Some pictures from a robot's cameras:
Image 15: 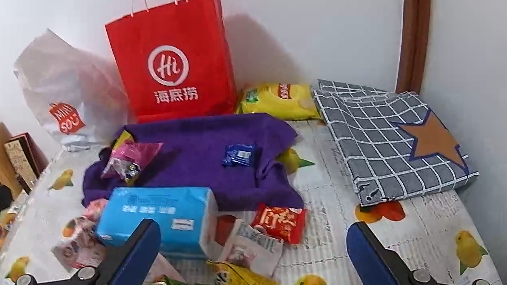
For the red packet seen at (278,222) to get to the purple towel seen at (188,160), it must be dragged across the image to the left.
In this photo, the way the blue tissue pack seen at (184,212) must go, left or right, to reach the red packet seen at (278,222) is right.
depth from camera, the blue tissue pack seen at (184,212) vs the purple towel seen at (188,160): closer
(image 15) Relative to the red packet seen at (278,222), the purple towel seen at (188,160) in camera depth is farther.
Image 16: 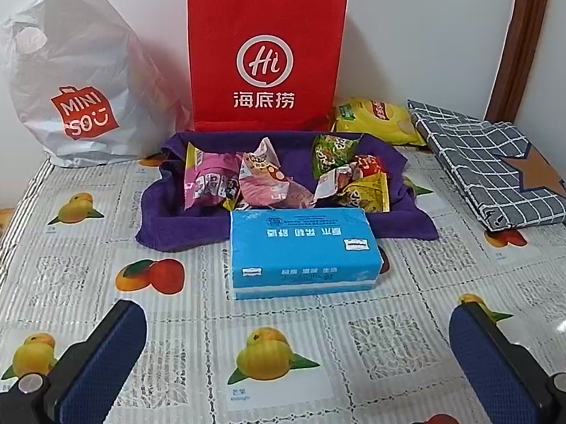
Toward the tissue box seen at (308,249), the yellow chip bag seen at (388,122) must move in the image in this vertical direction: down.
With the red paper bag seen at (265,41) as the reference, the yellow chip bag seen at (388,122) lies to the right in the picture.
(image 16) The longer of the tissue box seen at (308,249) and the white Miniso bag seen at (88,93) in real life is the white Miniso bag.
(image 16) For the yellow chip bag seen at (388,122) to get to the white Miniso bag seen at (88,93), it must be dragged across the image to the left.
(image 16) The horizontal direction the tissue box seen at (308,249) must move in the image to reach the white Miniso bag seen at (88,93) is left.
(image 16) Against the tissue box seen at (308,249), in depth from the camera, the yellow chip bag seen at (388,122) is farther.
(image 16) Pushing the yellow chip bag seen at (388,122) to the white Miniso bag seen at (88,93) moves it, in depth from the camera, closer
